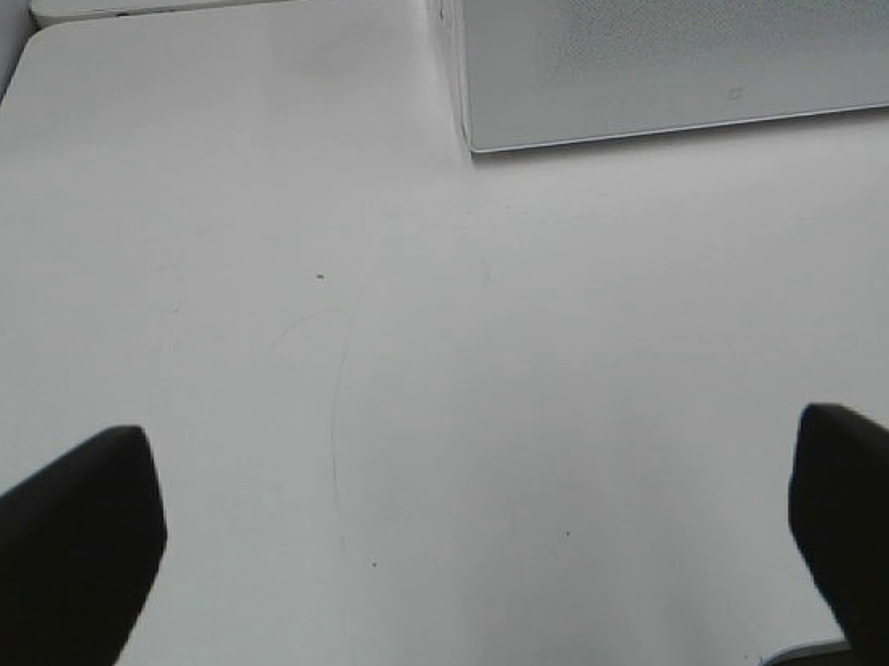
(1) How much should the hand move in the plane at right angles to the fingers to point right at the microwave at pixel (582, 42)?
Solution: Move 65 mm right and 45 mm up.
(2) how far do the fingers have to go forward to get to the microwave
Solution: 369 mm.
